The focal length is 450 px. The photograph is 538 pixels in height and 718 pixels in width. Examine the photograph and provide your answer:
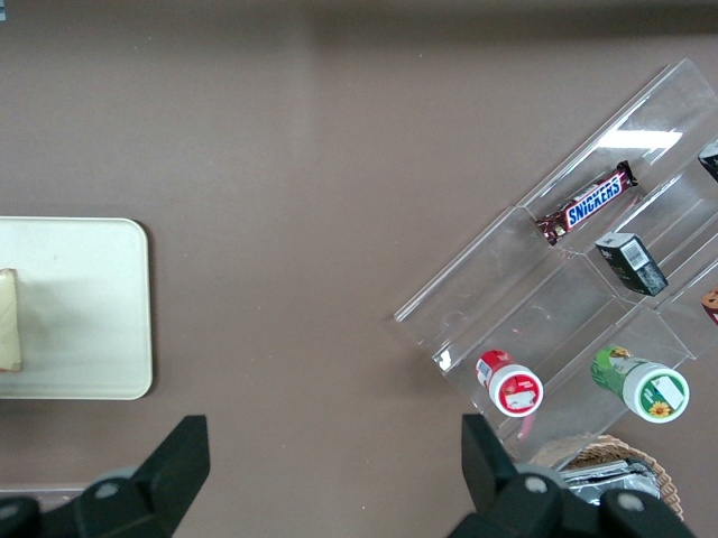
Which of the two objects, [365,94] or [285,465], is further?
[285,465]

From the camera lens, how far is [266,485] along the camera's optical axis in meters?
0.647

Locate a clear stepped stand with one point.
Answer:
[527,281]

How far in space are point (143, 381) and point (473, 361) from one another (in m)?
0.462

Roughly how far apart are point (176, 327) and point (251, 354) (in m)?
0.110

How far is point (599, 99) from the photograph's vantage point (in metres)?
0.596

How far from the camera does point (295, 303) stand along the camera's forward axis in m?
0.620

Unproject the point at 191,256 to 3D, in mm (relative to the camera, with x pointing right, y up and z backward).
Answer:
(-240, 13, -613)

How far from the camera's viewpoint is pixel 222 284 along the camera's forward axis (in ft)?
2.023

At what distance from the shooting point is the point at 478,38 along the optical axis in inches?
23.16

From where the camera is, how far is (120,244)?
0.608 meters

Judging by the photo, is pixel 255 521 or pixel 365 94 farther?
pixel 255 521

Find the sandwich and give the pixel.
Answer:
[9,319]

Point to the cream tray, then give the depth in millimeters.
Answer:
(102, 304), 617 millimeters

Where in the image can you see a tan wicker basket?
[611,455]

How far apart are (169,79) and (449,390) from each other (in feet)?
1.863

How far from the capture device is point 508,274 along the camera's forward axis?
24.11 inches

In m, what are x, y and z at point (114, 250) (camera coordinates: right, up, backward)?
(-0.341, 0.021, -0.609)

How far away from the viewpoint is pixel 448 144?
600 millimetres

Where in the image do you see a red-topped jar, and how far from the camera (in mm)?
(511, 385), 439 mm

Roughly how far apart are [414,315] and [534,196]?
0.749ft

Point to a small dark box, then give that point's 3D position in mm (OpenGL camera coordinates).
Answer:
(628, 263), at (277, 2, -473)

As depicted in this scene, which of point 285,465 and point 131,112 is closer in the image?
point 131,112
